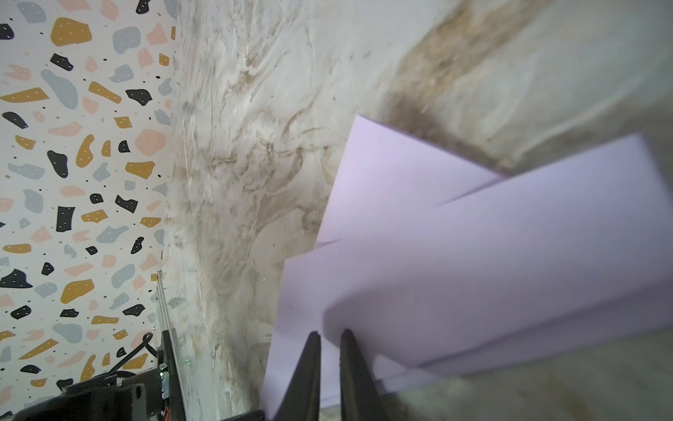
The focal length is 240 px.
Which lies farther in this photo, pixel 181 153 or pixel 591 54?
pixel 181 153

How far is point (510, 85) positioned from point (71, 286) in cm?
81.5

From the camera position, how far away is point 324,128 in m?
0.113

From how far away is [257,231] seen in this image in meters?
0.167

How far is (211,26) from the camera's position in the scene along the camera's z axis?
0.270 m

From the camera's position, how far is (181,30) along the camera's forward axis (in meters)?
0.424

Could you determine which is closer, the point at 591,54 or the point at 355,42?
the point at 591,54

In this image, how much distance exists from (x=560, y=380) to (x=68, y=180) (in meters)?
0.746

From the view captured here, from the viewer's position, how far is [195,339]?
0.971ft

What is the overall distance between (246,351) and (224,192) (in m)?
0.128

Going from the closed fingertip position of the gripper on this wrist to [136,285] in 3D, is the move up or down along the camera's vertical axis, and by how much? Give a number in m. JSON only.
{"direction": "down", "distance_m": 0.134}

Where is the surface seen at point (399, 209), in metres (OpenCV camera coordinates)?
(0.023, 0.001, 0.081)

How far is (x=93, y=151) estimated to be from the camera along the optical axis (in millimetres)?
501

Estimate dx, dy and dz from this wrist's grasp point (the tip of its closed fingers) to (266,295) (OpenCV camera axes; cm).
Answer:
(-4.1, 0.2, 5.9)

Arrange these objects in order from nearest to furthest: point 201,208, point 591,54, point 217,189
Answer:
1. point 591,54
2. point 217,189
3. point 201,208

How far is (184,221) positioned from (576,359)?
0.430 meters

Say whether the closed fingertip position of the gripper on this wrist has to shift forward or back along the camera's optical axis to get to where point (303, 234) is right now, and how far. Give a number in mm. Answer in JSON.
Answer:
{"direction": "forward", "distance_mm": 30}

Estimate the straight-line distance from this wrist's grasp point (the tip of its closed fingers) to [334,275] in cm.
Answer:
2.5

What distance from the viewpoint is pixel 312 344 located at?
0.084m

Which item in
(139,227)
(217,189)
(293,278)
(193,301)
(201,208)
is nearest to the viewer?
(293,278)

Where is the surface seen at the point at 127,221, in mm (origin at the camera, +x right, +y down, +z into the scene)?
(-489, 30, 564)

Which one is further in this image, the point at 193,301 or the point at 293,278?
the point at 193,301

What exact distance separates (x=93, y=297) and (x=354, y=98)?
2.558 ft

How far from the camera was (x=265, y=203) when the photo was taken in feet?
0.515

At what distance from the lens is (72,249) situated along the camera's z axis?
518 millimetres

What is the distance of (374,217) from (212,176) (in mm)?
221

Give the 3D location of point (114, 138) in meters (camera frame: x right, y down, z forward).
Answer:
(-0.474, -0.143, 0.515)
